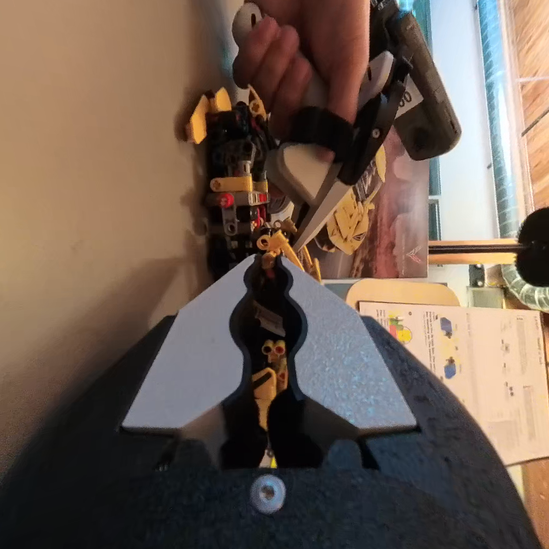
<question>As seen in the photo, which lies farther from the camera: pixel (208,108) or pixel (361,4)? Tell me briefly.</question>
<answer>Pixel (361,4), I'd say.</answer>
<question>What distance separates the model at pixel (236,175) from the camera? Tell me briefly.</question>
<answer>Close to 17.3 centimeters.</answer>
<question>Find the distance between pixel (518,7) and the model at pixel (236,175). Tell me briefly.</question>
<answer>That's roughly 614.5 centimeters.</answer>
